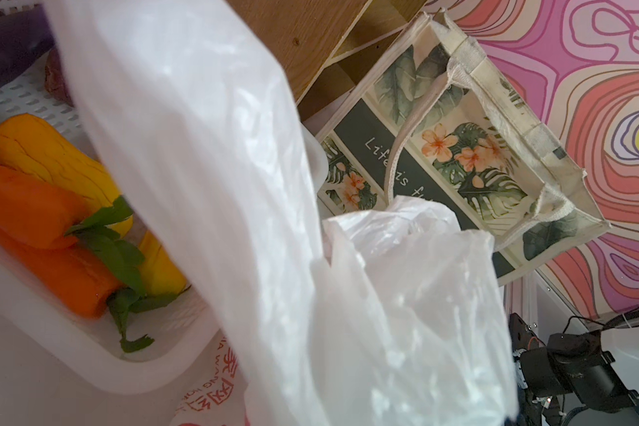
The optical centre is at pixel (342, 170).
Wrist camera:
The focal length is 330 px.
Q1. what's the x/y/z offset of the carrot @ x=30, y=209 from the fingertips in cm? camera axes: x right, y down, z forward
A1. (-21.2, -2.6, 12.8)

